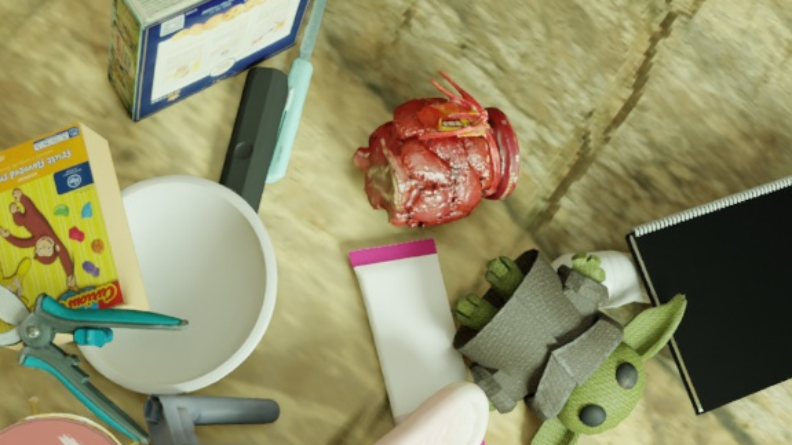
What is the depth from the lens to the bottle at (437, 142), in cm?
92.5
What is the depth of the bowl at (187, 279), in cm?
85.9
